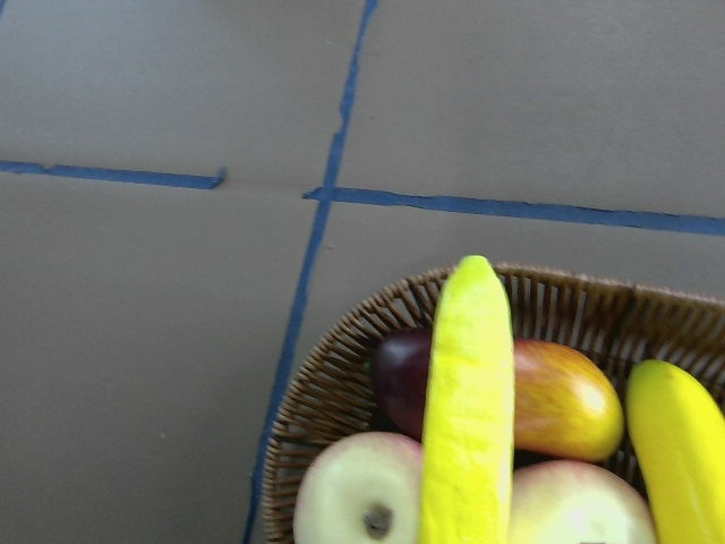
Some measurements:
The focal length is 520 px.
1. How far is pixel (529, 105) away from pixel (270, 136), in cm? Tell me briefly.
Roughly 18.3 cm.
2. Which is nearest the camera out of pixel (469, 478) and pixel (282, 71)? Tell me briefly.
Pixel (469, 478), I think.
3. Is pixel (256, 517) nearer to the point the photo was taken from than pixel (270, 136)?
yep
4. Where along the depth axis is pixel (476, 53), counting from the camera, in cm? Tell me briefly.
Roughly 35.2 cm.
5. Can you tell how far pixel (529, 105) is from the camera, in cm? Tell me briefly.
Looks like 33.2 cm.
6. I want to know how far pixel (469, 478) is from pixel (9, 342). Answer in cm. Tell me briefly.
My estimate is 39.6 cm.
